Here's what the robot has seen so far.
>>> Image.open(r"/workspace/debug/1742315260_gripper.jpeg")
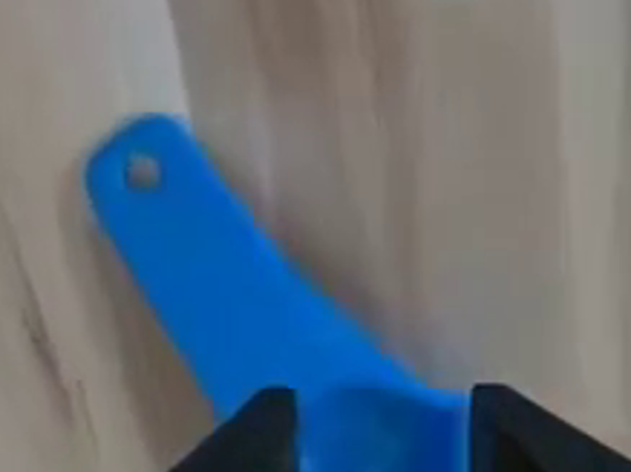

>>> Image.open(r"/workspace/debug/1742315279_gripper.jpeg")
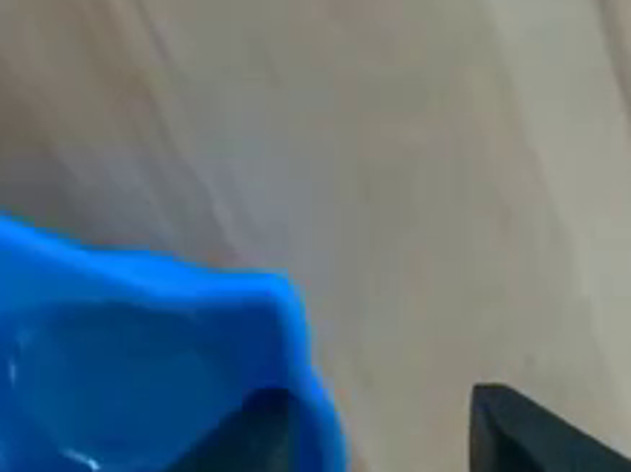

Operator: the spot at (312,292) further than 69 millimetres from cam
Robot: Yep.
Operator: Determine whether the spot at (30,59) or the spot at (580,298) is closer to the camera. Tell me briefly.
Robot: I'd say the spot at (30,59).
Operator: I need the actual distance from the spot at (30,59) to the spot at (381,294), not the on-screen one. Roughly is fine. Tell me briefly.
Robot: Around 53 millimetres, point to point.
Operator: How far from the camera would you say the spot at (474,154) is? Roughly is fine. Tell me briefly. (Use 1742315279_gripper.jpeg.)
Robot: About 117 millimetres from the camera.
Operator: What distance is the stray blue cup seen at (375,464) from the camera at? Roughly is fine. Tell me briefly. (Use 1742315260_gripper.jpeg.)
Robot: Estimated at 239 millimetres.
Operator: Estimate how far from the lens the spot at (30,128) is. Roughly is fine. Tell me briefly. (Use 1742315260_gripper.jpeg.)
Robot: Roughly 230 millimetres.
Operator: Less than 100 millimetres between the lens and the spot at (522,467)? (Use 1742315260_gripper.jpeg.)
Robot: Yep.
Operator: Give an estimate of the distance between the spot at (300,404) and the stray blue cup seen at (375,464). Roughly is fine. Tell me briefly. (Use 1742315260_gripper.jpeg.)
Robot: They're about 26 millimetres apart.
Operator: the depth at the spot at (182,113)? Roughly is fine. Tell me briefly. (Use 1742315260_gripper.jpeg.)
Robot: It's 229 millimetres away.
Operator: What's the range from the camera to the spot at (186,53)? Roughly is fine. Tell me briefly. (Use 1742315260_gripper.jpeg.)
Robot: That's 224 millimetres.
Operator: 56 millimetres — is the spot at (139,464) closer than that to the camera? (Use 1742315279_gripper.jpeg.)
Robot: Nope.
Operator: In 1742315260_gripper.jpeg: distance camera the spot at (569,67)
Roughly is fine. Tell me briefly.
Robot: 226 millimetres, roughly.
